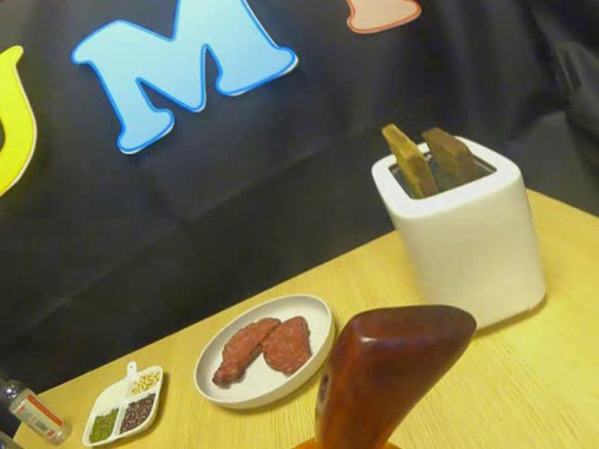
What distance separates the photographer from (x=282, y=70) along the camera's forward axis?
0.679 metres

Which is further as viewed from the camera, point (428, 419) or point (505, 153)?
point (505, 153)

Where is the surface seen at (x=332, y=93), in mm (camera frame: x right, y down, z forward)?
(55, -279, 702)

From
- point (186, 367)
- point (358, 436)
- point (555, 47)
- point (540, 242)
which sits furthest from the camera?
point (555, 47)

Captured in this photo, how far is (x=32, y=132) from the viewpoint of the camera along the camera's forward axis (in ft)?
2.005

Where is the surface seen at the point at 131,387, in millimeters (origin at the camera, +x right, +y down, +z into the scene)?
(-271, 273, 528)

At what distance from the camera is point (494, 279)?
1.027ft

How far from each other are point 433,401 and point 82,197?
2.292ft

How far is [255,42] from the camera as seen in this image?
2.161 feet

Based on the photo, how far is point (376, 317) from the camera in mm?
81

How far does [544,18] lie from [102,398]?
1.180 meters

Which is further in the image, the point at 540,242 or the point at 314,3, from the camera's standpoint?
the point at 314,3

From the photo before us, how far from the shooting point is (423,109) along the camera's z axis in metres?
0.734

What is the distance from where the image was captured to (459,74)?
717 mm

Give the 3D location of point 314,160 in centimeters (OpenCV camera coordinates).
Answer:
(2.5, -13.5, 72.8)

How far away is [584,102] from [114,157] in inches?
36.03

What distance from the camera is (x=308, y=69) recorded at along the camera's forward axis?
0.685 m

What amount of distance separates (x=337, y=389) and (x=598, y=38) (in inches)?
32.85

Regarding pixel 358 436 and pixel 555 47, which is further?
pixel 555 47

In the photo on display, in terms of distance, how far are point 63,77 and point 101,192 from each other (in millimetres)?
285

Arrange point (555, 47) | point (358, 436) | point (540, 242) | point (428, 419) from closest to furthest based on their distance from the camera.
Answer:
point (358, 436), point (428, 419), point (540, 242), point (555, 47)

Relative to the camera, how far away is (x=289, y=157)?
2.363ft

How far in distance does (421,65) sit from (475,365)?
657 millimetres
